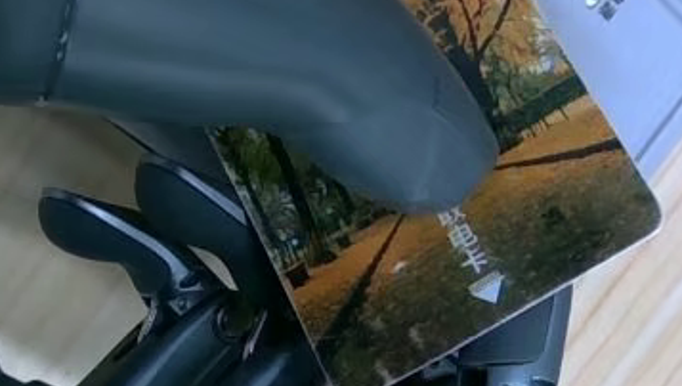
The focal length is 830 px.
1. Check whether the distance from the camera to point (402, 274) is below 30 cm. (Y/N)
Y
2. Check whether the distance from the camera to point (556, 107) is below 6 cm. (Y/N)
N
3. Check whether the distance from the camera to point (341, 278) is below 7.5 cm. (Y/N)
N
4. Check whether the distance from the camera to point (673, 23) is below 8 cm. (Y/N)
N
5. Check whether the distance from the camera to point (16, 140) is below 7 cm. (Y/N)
N
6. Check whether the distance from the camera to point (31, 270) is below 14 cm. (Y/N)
N
